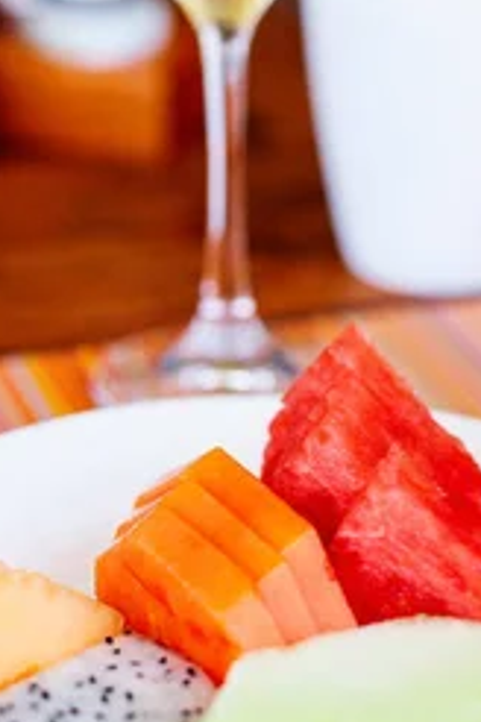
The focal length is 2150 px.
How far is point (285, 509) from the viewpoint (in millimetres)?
569

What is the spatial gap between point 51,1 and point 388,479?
0.47 meters

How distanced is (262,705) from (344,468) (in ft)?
0.38

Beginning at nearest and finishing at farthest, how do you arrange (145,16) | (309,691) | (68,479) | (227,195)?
1. (309,691)
2. (68,479)
3. (227,195)
4. (145,16)

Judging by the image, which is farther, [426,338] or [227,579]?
[426,338]

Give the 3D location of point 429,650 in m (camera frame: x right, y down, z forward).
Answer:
(0.05, 0.07, 0.52)

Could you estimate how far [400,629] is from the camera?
0.53 meters

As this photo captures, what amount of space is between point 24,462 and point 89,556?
0.15 feet

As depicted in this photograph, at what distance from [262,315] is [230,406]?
0.17 metres

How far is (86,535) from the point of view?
65 cm

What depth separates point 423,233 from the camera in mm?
887

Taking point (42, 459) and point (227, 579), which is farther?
point (42, 459)

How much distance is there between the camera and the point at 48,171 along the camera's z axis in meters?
0.99

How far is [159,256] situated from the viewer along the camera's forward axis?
915 mm

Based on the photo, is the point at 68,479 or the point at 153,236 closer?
the point at 68,479

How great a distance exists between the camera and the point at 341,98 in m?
0.89

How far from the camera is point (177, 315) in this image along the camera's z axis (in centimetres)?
87

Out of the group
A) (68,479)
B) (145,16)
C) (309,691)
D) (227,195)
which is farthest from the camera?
(145,16)

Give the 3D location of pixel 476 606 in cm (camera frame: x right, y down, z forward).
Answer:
(6, 6, 56)

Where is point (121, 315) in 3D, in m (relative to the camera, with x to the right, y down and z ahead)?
(-0.05, -0.02, 0.86)

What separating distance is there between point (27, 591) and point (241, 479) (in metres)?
0.07

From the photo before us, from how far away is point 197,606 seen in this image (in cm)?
54

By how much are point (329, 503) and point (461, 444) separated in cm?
6
